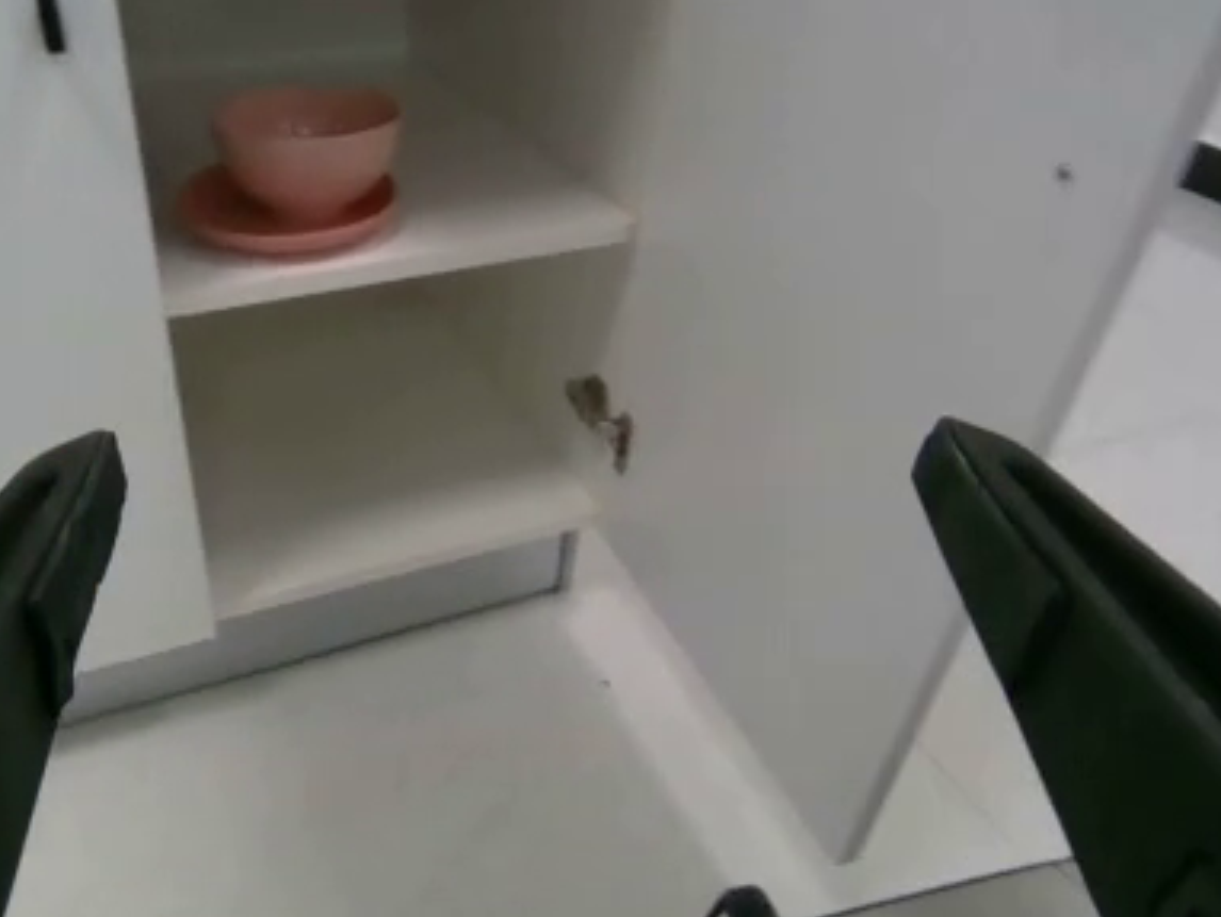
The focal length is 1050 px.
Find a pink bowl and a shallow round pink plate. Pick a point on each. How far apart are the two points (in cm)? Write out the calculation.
Pink bowl: pixel (311, 174), depth: about 74.8 cm
Shallow round pink plate: pixel (225, 218), depth: about 75.7 cm
Offset in the image plane: about 7.1 cm
Depth offset = 75.7 - 74.8 = 0.9 cm
Total distance = sqrt(offset in the image plane^2 + depth offset^2) = sqrt(7.1^2 + 0.9^2) = 7.2 cm
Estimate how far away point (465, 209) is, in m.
0.824
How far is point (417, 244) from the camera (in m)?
0.778
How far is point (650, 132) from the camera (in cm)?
77.4
